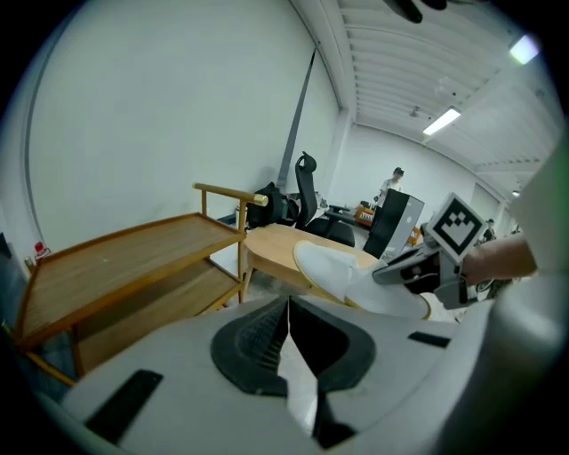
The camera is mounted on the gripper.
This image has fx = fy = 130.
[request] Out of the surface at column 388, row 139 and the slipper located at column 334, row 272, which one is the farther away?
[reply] The surface at column 388, row 139
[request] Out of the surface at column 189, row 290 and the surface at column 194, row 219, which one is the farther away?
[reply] The surface at column 194, row 219
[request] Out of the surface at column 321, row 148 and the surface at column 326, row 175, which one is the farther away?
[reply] The surface at column 326, row 175
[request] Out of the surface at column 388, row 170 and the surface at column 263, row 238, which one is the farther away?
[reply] The surface at column 388, row 170
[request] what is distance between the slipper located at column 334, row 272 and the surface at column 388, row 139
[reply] Approximately 4.17 metres
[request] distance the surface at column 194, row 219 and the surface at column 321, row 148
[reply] Approximately 2.26 metres
